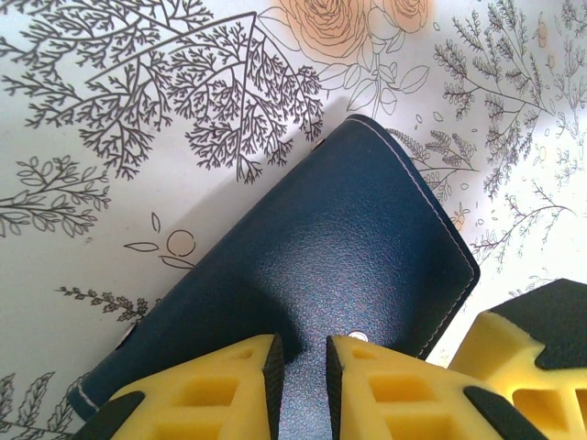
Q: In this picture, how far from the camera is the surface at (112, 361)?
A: 8.2cm
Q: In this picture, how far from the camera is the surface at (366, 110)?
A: 12.8cm
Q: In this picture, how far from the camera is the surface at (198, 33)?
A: 9.2cm
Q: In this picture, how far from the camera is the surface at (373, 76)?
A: 12.9cm
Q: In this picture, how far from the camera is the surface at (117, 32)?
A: 8.2cm
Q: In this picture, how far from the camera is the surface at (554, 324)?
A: 9.2cm
